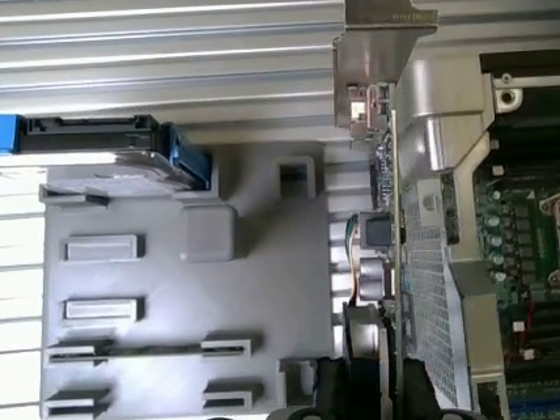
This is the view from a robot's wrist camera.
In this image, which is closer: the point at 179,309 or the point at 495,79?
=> The point at 495,79
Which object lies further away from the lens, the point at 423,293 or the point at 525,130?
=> The point at 525,130
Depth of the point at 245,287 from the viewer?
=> 407 mm
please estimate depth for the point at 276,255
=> 408 mm
